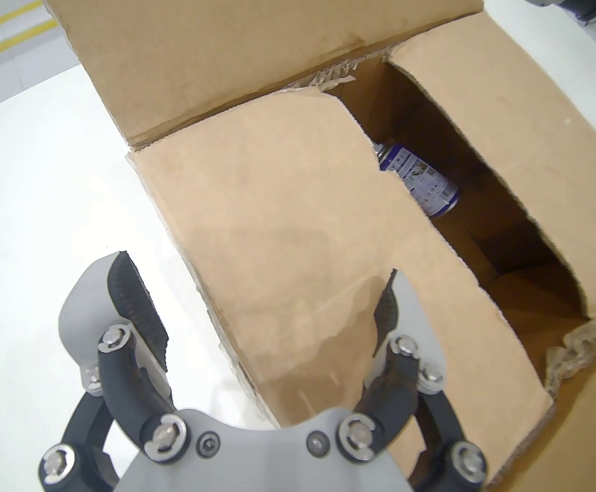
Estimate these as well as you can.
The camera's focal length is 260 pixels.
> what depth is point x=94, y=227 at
260 mm
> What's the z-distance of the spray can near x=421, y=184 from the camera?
312 mm
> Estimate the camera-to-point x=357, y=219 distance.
149 mm
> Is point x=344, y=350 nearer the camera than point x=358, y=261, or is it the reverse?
Point x=344, y=350
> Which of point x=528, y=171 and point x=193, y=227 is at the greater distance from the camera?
Point x=528, y=171
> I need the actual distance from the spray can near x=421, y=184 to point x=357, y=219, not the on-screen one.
204 mm
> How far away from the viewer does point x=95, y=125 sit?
296 mm
